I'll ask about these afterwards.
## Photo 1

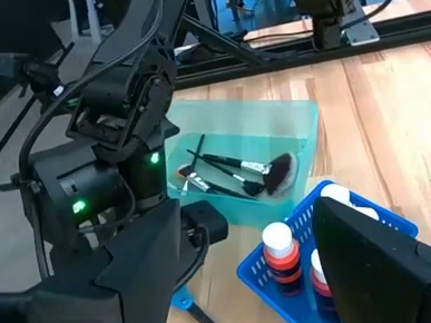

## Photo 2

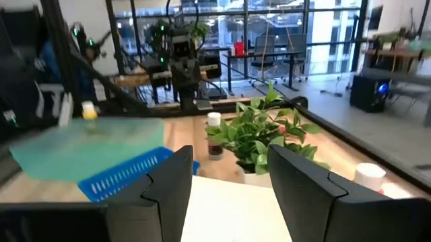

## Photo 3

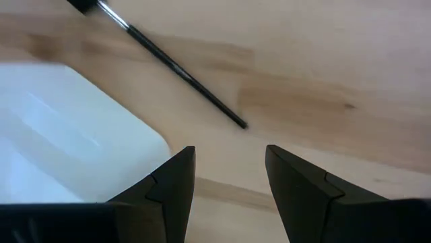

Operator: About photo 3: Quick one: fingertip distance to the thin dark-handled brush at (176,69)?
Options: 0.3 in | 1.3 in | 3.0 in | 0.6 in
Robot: 3.0 in
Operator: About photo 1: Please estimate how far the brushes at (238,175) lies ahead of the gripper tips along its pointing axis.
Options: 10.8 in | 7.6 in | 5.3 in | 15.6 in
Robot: 15.6 in
